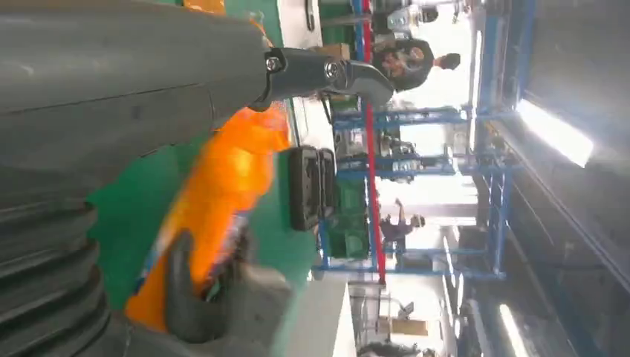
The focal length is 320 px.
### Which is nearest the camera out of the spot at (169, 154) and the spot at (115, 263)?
the spot at (115, 263)

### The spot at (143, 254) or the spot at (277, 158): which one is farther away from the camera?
the spot at (277, 158)

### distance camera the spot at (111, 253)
13.5 inches

